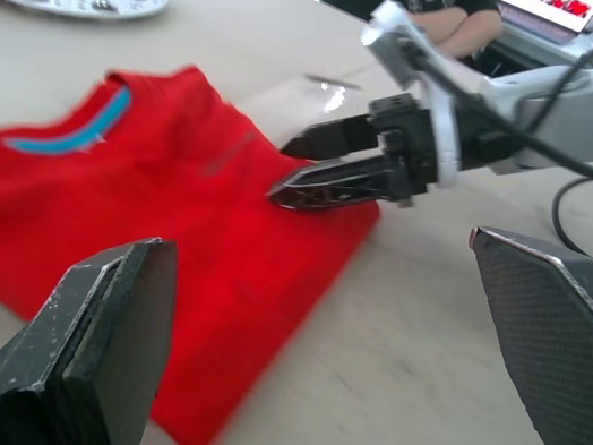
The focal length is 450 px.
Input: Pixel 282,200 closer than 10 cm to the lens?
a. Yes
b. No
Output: b.
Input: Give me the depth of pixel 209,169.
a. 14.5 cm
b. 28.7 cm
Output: b.
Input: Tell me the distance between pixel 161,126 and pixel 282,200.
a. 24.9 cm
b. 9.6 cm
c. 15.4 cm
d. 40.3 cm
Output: b.
